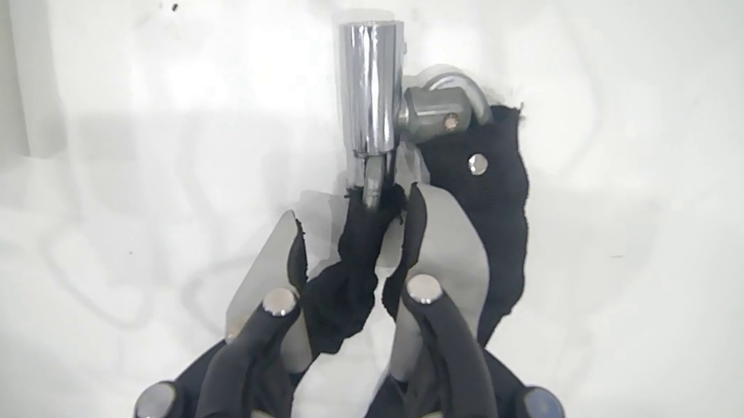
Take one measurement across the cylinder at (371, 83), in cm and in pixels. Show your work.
Real size ≈ 3.6 cm
Edges: (370, 21), (374, 155)
Apparent size = √((374 − 370)² + (155 − 21)²) = 134 px
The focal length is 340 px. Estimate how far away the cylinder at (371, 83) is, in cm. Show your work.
Distance from the camera = focal length × real size ÷ apparent size = 340 × 3.6 ÷ 134 = 9.1 cm
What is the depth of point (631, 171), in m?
0.126
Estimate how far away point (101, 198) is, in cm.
12.8
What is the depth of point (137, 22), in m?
0.096
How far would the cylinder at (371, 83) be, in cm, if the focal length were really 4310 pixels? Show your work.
Distance from the camera = focal length × real size ÷ apparent size = 4310 × 3.6 ÷ 134 = 115.8 cm
